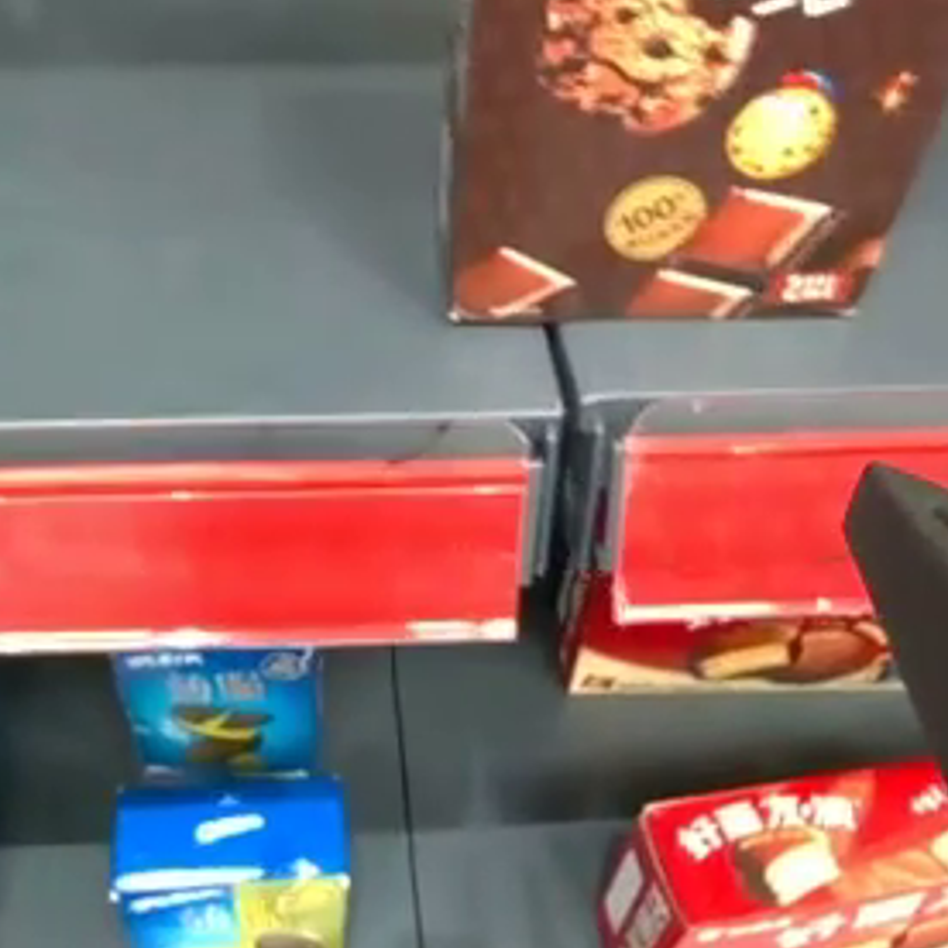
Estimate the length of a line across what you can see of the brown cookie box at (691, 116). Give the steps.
True span ~ 8.8 cm
Edge pixels: (451, 116), (935, 116)
Span in pixels = 935 - 451 = 484 px
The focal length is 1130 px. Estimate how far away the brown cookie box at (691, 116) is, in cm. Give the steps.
Distance = focal length * true span / span in pixels = 1130 * 8.8 / 484 = 20.5 cm
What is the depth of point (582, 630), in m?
0.606
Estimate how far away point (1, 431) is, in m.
0.225
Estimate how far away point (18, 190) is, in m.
0.277
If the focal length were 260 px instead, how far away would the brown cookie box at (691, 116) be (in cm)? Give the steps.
Distance = focal length * true span / span in pixels = 260 * 8.8 / 484 = 4.7 cm
